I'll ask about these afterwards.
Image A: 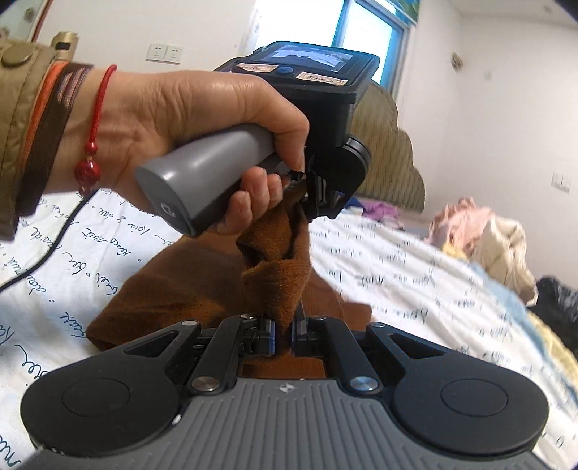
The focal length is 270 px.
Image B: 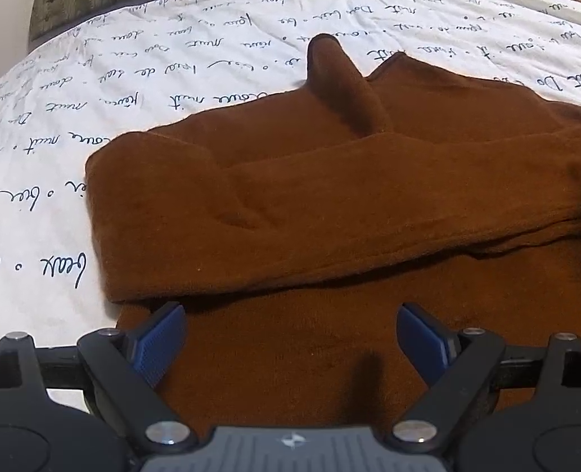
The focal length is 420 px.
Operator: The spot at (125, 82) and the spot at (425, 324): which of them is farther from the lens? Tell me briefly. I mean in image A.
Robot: The spot at (425, 324) sits farther back.
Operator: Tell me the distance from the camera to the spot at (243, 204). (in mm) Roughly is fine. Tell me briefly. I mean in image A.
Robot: About 130 mm from the camera.
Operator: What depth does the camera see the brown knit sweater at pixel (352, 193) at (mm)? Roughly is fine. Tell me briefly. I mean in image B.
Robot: About 240 mm from the camera.
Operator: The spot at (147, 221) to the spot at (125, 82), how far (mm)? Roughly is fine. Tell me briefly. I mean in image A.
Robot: ~326 mm
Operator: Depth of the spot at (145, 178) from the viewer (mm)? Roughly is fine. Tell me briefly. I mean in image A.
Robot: 100 mm, roughly.
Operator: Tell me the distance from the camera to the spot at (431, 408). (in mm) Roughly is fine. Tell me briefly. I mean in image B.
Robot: It's roughly 69 mm from the lens.
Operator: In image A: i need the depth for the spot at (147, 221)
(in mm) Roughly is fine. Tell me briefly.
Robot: Somewhere near 380 mm.
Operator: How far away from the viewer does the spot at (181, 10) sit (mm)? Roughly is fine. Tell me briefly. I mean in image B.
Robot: About 539 mm.
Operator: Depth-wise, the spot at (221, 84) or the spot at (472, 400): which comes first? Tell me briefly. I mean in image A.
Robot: The spot at (472, 400), I think.
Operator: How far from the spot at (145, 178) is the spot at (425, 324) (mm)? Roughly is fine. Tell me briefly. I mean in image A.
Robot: Approximately 337 mm.
